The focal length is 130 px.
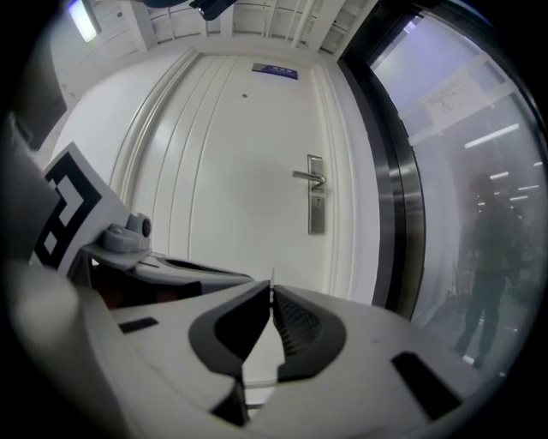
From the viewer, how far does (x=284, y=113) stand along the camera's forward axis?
1.645 ft

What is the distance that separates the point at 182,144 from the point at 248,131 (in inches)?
10.55

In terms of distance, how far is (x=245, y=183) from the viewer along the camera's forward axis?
44.4 centimetres

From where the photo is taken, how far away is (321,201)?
1.581 feet

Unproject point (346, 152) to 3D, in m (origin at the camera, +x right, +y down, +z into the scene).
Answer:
(0.316, -0.287, 0.488)

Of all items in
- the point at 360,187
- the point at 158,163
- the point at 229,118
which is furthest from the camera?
the point at 360,187

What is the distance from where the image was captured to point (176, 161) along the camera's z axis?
39.7 centimetres

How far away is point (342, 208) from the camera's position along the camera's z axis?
470 millimetres

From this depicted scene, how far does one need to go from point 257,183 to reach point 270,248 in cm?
23.2

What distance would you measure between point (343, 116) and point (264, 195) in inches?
23.51

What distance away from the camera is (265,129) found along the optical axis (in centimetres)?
47.6

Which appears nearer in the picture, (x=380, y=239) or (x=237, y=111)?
(x=237, y=111)

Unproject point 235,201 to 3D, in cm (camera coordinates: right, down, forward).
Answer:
(-13.4, -5.4, 43.2)

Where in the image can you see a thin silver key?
(272,280)

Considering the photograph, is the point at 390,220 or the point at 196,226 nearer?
the point at 196,226

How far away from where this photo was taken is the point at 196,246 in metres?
0.393

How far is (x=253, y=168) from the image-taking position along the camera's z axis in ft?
1.488

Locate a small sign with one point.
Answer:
(276,70)

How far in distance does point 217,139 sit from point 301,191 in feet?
1.277
